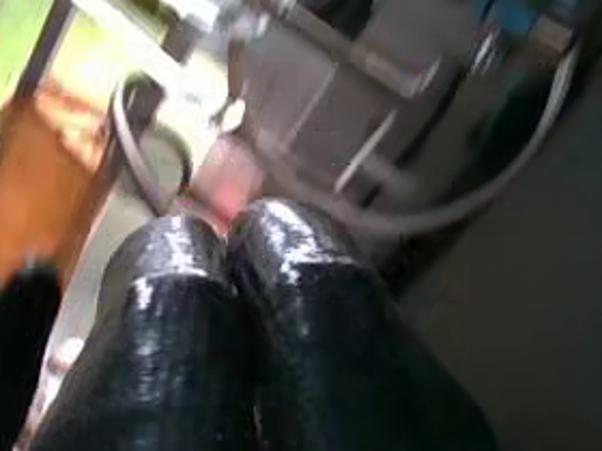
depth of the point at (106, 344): 6.5 cm
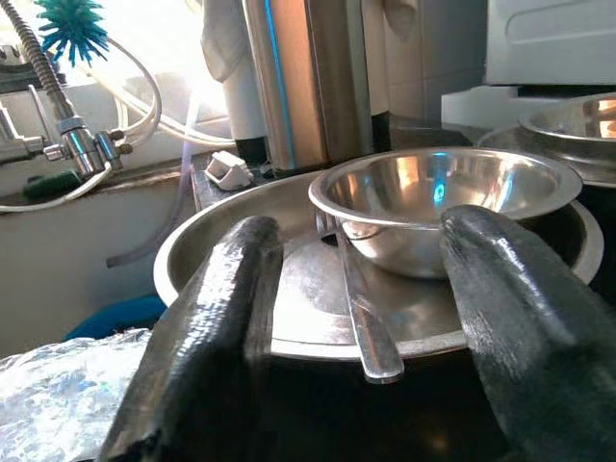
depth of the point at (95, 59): 36.1 cm
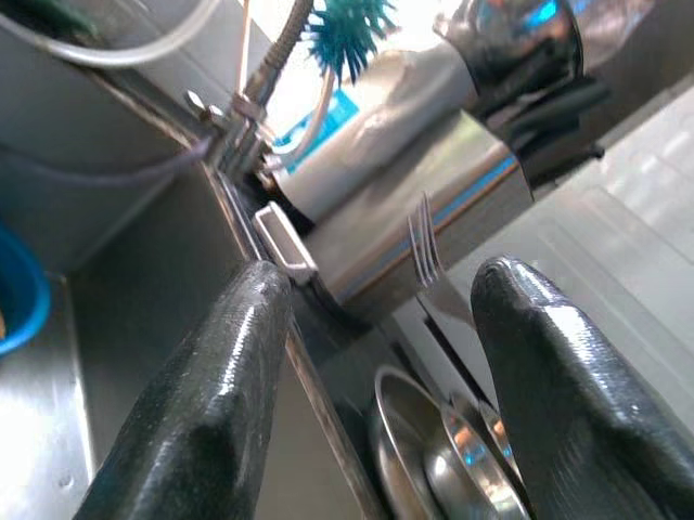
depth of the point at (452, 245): 44.0 cm
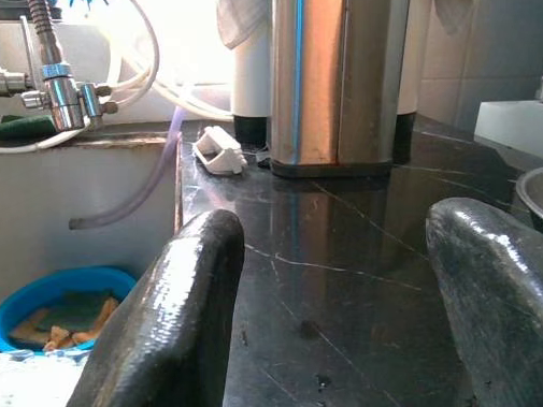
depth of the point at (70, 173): 50.3 cm
